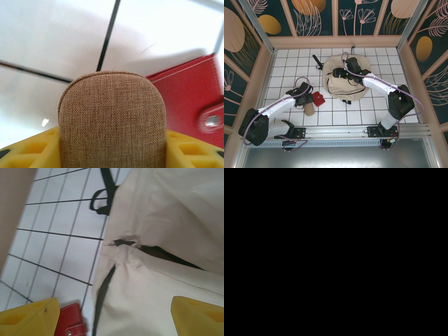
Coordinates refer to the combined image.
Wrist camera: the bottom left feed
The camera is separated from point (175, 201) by 188 millimetres.
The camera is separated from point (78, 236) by 344 millimetres.
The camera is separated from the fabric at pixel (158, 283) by 190 millimetres.
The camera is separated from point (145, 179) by 226 millimetres.
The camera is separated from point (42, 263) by 394 millimetres.
